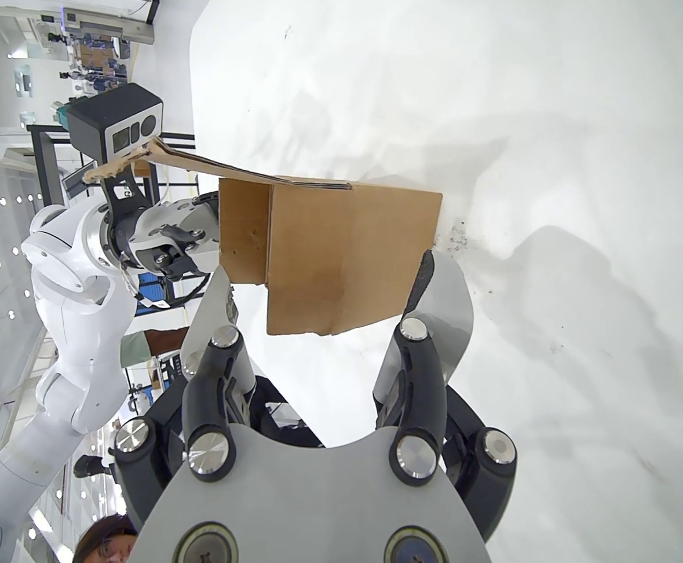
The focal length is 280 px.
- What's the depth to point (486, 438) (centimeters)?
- 7.2 centimetres
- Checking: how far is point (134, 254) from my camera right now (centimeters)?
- 21.9 centimetres
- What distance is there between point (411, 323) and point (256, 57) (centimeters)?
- 38.4 centimetres
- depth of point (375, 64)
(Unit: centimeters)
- 18.7 centimetres
